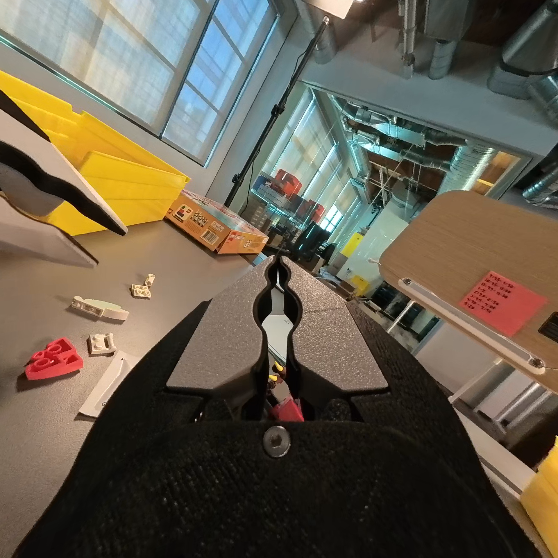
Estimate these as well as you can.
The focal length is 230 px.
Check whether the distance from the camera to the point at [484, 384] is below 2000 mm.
No.
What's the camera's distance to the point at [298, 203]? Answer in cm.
Approx. 461.5 cm.
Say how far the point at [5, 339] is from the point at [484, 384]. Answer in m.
Approx. 4.506 m.
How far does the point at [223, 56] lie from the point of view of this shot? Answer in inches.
Approx. 109.7 in.
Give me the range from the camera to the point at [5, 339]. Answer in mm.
Approx. 139 mm.
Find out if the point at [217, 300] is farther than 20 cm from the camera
No.
